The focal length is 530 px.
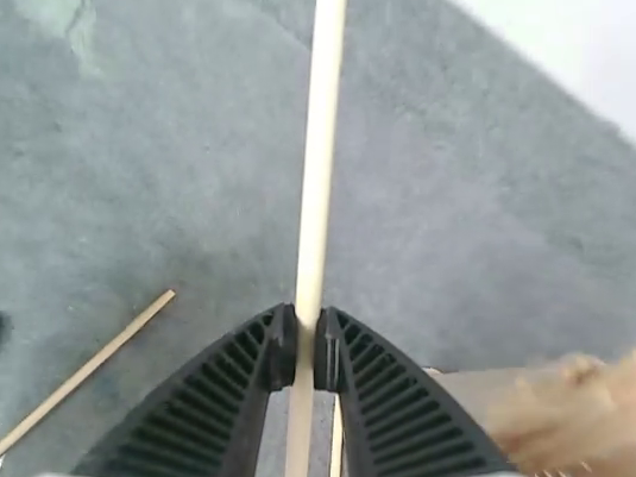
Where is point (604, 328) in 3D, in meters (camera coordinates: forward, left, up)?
(0.353, -0.193, -0.061)

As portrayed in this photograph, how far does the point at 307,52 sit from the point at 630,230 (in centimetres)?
26.1

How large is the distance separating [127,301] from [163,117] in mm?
116

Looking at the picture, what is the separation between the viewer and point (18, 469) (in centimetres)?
28.9

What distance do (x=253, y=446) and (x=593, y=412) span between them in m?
0.122

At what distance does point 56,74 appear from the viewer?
33.9 centimetres

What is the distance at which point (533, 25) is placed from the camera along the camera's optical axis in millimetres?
369

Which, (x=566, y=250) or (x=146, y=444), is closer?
(x=146, y=444)

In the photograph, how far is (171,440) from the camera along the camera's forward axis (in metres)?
0.088

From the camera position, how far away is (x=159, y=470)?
0.271 feet

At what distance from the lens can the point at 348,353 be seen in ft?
0.376

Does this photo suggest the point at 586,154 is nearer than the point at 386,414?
No

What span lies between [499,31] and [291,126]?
175mm

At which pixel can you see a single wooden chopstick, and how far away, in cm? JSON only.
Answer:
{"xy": [318, 114], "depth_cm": 12.2}

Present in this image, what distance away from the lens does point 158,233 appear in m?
0.326

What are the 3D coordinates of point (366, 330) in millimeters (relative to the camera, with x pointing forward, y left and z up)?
(122, -11, -21)

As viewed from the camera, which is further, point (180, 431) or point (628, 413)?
point (628, 413)

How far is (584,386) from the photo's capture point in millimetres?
172
